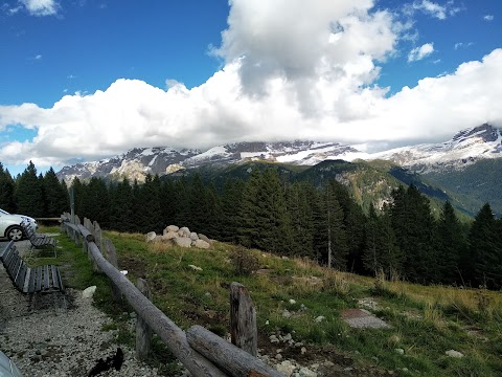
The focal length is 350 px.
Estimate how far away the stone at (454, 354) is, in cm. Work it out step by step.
Edges: (445, 351), (462, 357)
Physical size ≈ 34.2 cm
Size in pixels = √((462 − 445)² + (357 − 351)²) = 18 px
Depth = focal length × physical size ÷ size in pixels = 350 × 34.2 ÷ 18 = 665.0 cm
